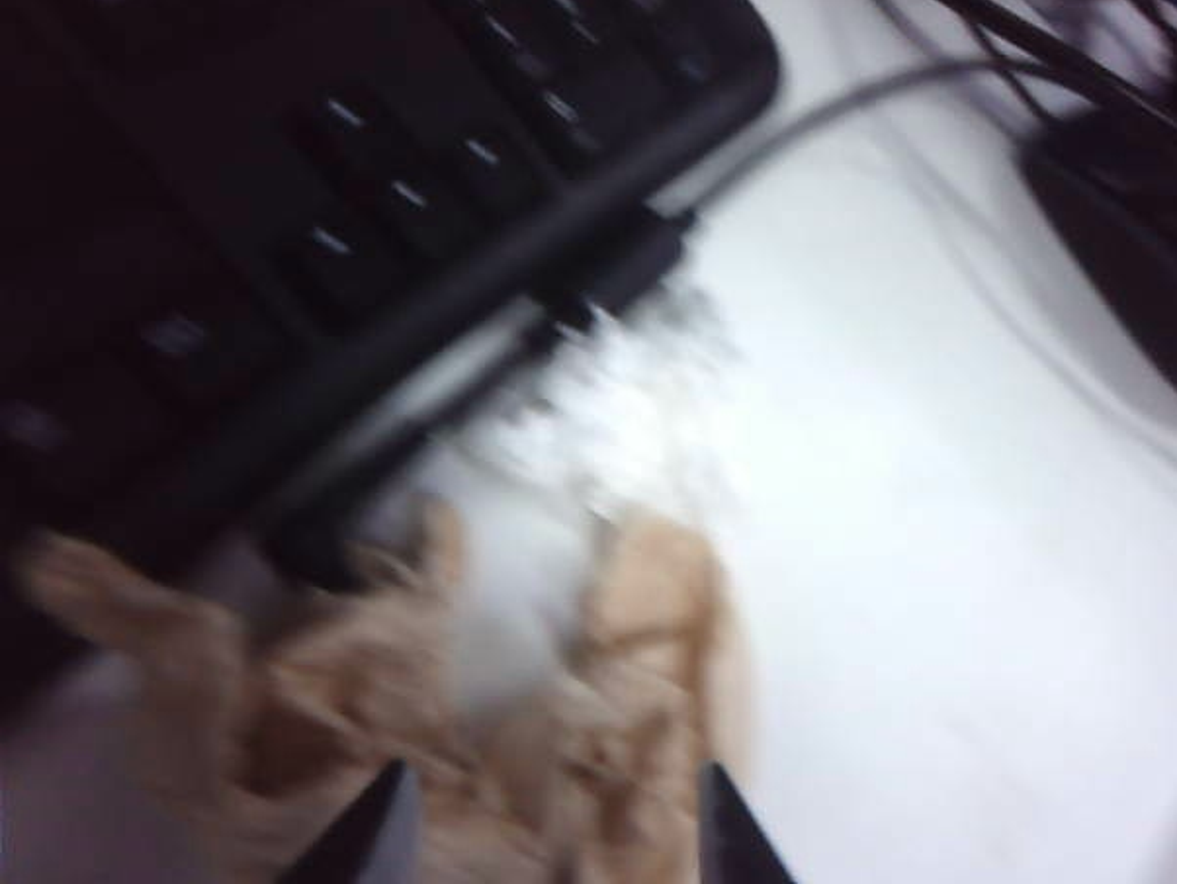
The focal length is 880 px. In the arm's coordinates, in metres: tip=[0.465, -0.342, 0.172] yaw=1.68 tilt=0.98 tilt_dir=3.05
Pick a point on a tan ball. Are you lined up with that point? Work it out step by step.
Tan ball: pixel (589, 710)
Where the gripper would land if lowered vertically: (475, 793)
Gap right in the image ~ 0.020 m
Gap up in the image ~ 0.014 m
Image right, in the arm's axes = (cos(yaw), sin(yaw)) = (cos(1.68), sin(1.68)) = (-0.109, 0.994)
Image up, in the arm's axes = (-sin(yaw), cos(yaw)) = (-0.994, -0.109)
Move = gap right * image right + gap up * image up = 0.020 * (-0.109, 0.994) + 0.014 * (-0.994, -0.109) = (-0.016, 0.018) m
New position = tip + move = (0.465, -0.342) + (-0.016, 0.018) = (0.449, -0.324) m
Distance to move = sqrt((-0.016)**2 + 0.018**2) = 0.024 m
Lined up (within 0.02 m)? 0.024 >= 0.02, so no
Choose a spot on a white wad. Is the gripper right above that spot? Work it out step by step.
White wad: pixel (616, 396)
Where the gripper would land if lowered vertically: (475, 793)
Gap right in the image ~ 0.019 m
Gap up in the image ~ 0.070 m
Image right, in the arm's axes = (cos(yaw), sin(yaw)) = (cos(1.68), sin(1.68)) = (-0.109, 0.994)
Image up, in the arm's axes = (-sin(yaw), cos(yaw)) = (-0.994, -0.109)
Move = gap right * image right + gap up * image up = 0.019 * (-0.109, 0.994) + 0.070 * (-0.994, -0.109) = (-0.072, 0.011) m
New position = tip + move = (0.465, -0.342) + (-0.072, 0.011) = (0.393, -0.331) m
Distance to move = sqrt((-0.072)**2 + 0.011**2) = 0.073 m
Lined up (within 0.02 m)? 0.073 >= 0.02, so no
